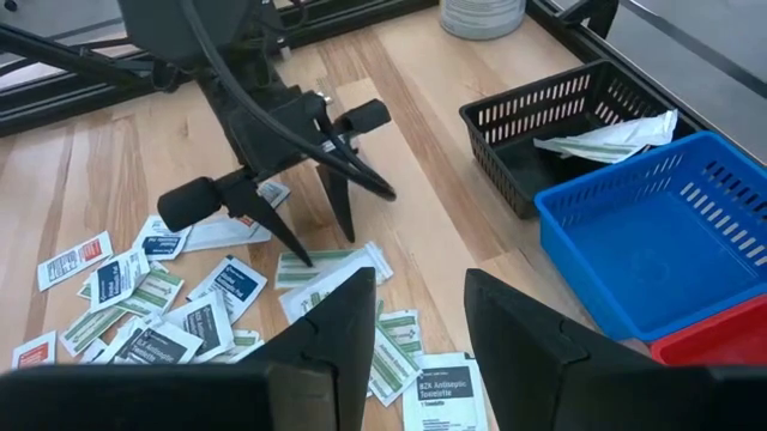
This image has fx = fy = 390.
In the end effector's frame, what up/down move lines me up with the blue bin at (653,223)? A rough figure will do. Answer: 6cm down
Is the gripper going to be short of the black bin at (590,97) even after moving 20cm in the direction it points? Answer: yes
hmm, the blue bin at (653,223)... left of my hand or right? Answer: right
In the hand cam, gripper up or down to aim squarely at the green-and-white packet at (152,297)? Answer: down
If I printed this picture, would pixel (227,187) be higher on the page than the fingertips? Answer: yes
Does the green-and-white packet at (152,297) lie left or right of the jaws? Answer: left
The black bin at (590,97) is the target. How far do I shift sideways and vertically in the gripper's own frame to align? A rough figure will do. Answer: 19cm to the right; 3cm up
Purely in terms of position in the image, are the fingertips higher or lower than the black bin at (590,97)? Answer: lower
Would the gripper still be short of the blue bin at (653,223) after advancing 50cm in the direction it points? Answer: no
